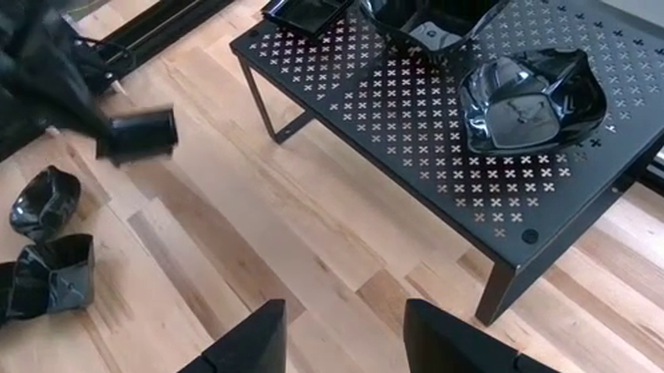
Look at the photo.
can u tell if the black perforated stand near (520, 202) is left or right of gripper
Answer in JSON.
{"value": "right"}
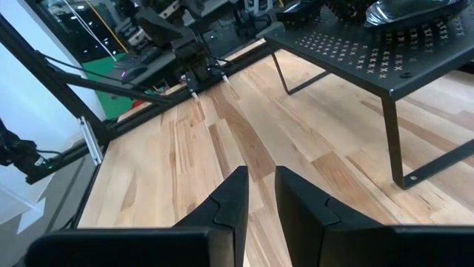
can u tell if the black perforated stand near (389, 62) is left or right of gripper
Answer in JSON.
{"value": "right"}
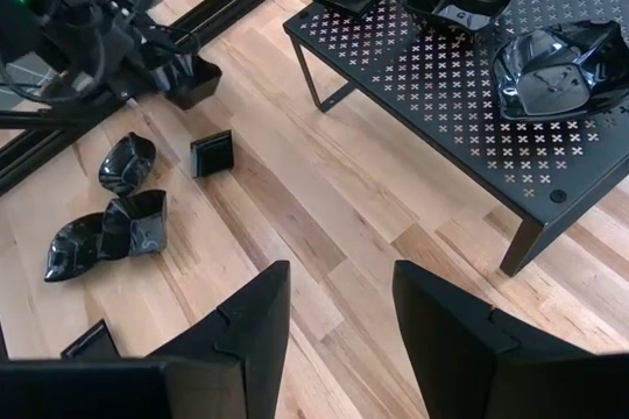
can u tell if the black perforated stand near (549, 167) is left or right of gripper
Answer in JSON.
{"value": "right"}
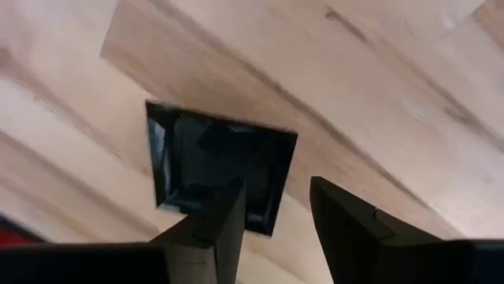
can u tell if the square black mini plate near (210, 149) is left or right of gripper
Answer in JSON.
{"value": "left"}
